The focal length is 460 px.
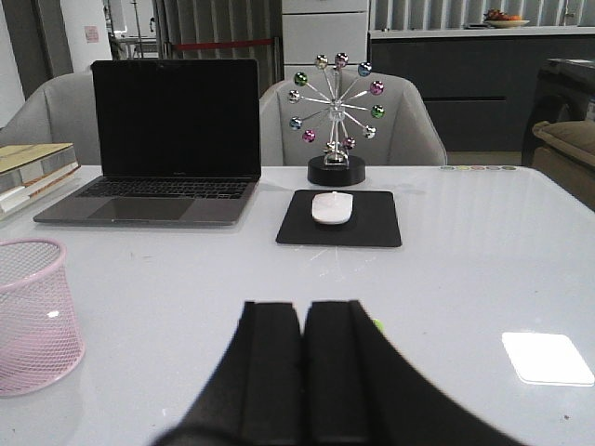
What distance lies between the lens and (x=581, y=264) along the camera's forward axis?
52.7 centimetres

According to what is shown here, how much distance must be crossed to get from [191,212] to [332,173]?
0.26 m

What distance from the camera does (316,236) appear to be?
0.61m

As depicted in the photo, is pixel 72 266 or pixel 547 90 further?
pixel 547 90

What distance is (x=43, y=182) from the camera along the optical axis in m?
0.78

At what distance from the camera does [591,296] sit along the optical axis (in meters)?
0.46

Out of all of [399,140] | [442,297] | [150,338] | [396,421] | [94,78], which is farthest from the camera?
[399,140]

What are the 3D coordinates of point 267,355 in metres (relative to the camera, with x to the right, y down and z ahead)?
(-0.006, 0.029, 0.094)

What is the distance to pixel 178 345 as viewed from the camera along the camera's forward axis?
0.41 metres

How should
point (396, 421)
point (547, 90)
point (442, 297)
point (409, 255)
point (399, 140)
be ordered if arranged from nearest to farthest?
point (396, 421) → point (442, 297) → point (409, 255) → point (399, 140) → point (547, 90)

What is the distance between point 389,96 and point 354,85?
0.09 m

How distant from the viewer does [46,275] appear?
34.7 cm

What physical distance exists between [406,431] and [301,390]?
0.081 ft

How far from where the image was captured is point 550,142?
154.0cm

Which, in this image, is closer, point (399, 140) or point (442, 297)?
point (442, 297)

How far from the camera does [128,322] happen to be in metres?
0.45

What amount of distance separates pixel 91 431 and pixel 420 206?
1.741 feet

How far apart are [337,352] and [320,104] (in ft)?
3.34

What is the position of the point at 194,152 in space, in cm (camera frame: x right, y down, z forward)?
(-18.2, -10.8, 83.6)

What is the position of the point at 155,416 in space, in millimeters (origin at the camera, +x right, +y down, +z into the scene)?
(-102, 151, 340)

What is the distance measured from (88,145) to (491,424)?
1188 mm

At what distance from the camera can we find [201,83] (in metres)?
0.80

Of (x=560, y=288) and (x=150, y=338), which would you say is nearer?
(x=150, y=338)
